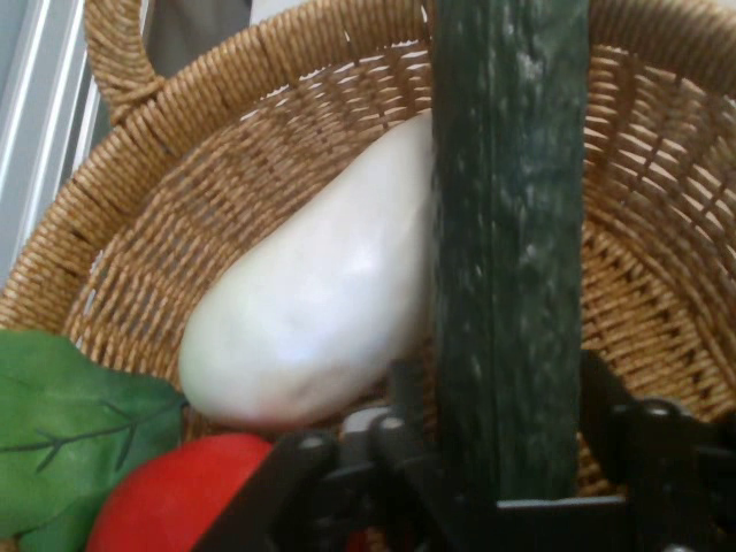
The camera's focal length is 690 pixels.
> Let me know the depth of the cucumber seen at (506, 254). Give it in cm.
16.4 cm
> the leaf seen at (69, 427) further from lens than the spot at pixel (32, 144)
no
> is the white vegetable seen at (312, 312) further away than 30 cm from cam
no
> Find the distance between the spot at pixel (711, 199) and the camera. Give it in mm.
208 mm
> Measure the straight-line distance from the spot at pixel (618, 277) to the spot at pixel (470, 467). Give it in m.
0.097 m
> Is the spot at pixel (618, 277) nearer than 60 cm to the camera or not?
yes
